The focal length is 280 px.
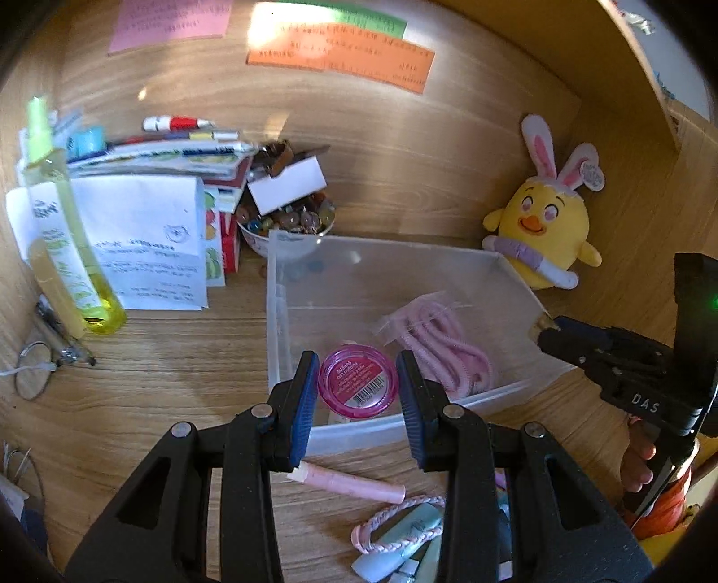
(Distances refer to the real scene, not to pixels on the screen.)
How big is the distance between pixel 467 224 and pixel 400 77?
0.903ft

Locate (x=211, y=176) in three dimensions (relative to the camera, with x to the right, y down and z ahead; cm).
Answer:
(-10.3, -8.0, 16.1)

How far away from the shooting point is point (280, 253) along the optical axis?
22.2 centimetres

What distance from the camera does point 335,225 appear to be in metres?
0.37

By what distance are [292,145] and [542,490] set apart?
0.34 meters

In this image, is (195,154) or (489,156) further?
(489,156)

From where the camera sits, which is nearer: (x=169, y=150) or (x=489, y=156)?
(x=169, y=150)

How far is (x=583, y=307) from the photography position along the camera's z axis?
1.173ft

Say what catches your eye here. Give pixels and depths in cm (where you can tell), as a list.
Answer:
- pink jar [357, 386]: 11.3 cm
- clear bin [287, 323]

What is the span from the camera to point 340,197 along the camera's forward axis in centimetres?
34.8

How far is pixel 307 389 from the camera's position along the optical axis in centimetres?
9.1

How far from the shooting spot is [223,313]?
0.773 ft

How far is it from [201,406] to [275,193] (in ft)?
0.65

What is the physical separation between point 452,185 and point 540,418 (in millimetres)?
336

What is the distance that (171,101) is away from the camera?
0.19m

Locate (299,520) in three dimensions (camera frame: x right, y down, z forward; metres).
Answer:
(-0.038, 0.148, 0.128)

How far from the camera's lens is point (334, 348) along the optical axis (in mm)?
234

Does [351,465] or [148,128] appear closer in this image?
[351,465]
